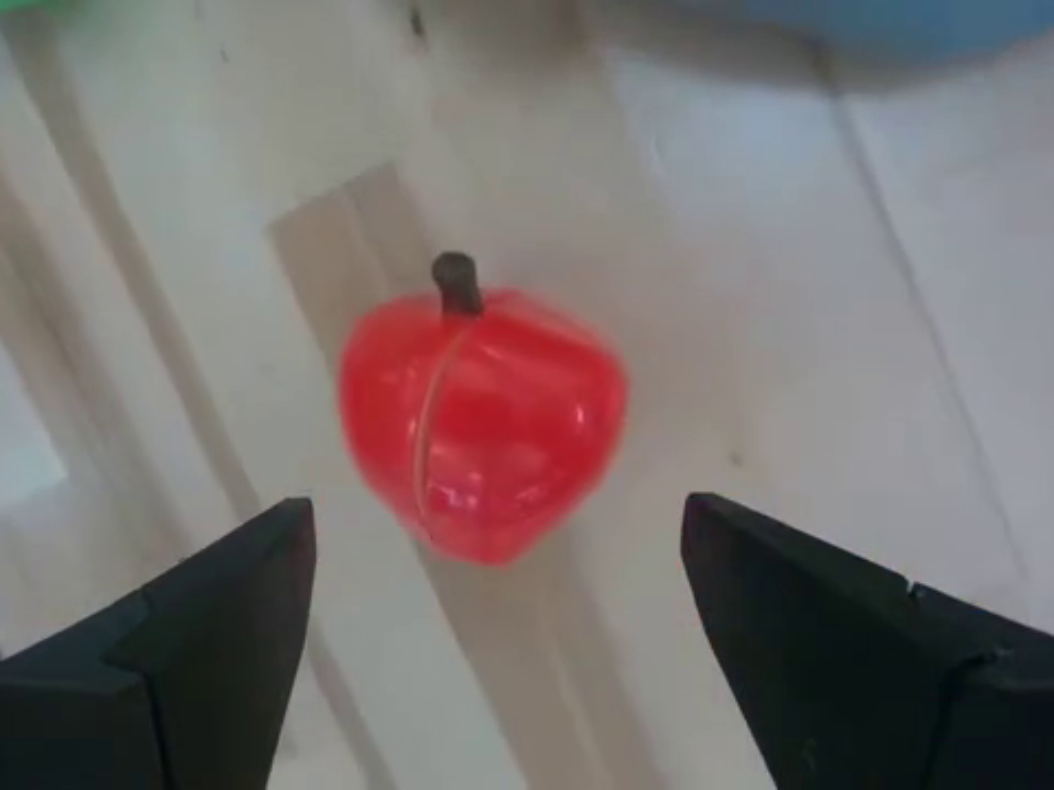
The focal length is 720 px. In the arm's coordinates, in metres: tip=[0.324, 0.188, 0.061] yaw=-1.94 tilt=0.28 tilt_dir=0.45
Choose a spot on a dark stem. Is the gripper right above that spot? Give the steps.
Dark stem: at (457, 273)
Going straight down, the gripper lands at: (515, 481)
Gap right in the picture ≈ -0.012 m
Gap up in the picture ≈ 0.037 m
Picture right, in the arm's axes = (cos(yaw), sin(yaw)) = (cos(-1.94), sin(-1.94)) = (-0.361, -0.933)
Picture up, in the arm's axes = (-sin(yaw), cos(yaw)) = (0.933, -0.361)
Move = gap right × picture right + gap up × picture up = -0.012 × (-0.361, -0.933) + 0.037 × (0.933, -0.361) = (0.039, -0.002) m
Target = tip + move = (0.324, 0.188) + (0.039, -0.002) = (0.363, 0.186) m
Length of the move = √(0.039² + (-0.002)²) = 0.039 m
Lined up (within 0.02 m)? 0.039 ≥ 0.02, so no
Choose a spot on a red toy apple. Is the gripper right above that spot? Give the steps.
Red toy apple: at (481, 385)
Going straight down, the gripper lands at: (515, 481)
Gap right in the picture ≈ -0.006 m
Gap up in the picture ≈ 0.017 m
Picture right, in the arm's axes = (cos(yaw), sin(yaw)) = (cos(-1.94), sin(-1.94)) = (-0.361, -0.933)
Picture up, in the arm's axes = (-sin(yaw), cos(yaw)) = (0.933, -0.361)
Move = gap right × picture right + gap up × picture up = -0.006 × (-0.361, -0.933) + 0.017 × (0.933, -0.361) = (0.018, -0.001) m
Target = tip + move = (0.324, 0.188) + (0.018, -0.001) = (0.342, 0.187) m
Length of the move = √(0.018² + (-0.001)²) = 0.018 m
Lined up (within 0.02 m)? 0.018 < 0.02, so yes
